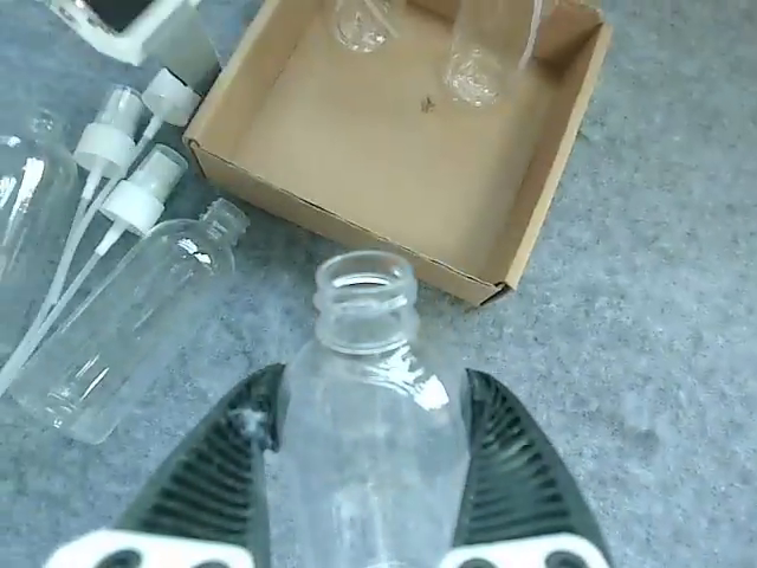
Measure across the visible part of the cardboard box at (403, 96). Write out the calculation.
Physical size ≈ 15.2 cm
Opposite edges: (250, 28), (562, 168)
Apparent size = √((562 - 250)² + (168 - 28)²) = 342 px
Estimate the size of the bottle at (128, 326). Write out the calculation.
Physical size ≈ 12.4 cm
Opposite edges: (48, 423), (230, 204)
Apparent size = √((230 - 48)² + (423 - 204)²) = 285 px
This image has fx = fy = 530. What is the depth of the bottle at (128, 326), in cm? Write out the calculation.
Distance = focal length × physical size / apparent size = 530 × 12.4 / 285 = 23.1 cm
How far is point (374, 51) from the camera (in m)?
0.291
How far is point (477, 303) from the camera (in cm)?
25.5
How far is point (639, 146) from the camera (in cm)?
29.6
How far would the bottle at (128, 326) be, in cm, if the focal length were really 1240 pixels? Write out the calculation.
Distance = focal length × physical size / apparent size = 1240 × 12.4 / 285 = 54.0 cm
